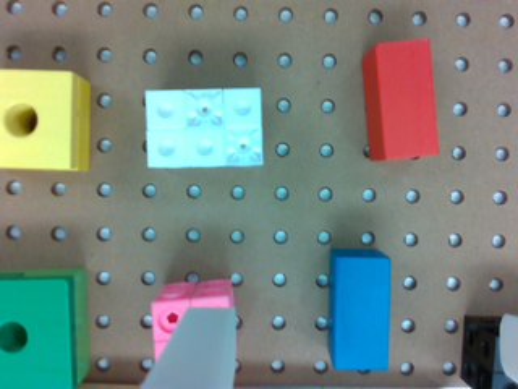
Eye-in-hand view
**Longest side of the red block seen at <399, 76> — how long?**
I'd guess 5.7 centimetres.

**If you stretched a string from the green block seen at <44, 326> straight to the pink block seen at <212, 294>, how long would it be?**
Approximately 8.6 centimetres.

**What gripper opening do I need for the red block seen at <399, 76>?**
3.5 centimetres

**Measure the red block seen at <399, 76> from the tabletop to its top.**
It's 3.0 centimetres tall.

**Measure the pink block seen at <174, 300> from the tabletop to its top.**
I'd say 3.9 centimetres.

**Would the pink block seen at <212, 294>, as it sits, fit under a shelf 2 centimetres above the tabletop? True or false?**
false

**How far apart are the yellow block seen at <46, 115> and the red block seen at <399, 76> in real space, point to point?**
I'd say 17.6 centimetres.

